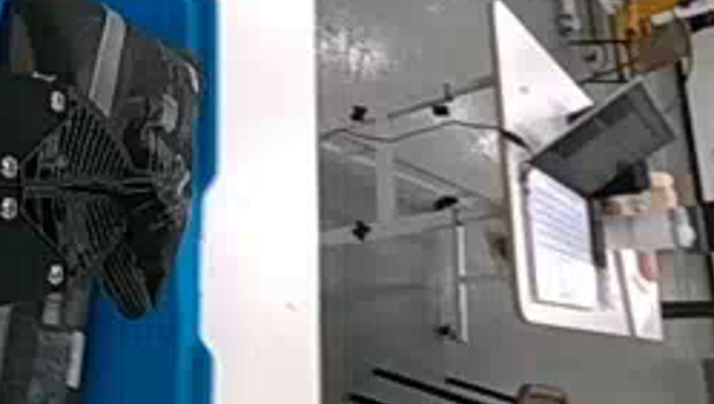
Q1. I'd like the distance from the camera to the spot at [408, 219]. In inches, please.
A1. around 50.3 in

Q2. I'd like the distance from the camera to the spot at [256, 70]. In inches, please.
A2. around 18.4 in

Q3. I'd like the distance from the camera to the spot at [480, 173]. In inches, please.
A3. around 112.1 in

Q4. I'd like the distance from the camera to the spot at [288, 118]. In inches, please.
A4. around 19.4 in

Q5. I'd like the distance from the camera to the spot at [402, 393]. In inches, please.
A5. around 79.3 in

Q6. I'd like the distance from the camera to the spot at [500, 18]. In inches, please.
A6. around 46.4 in

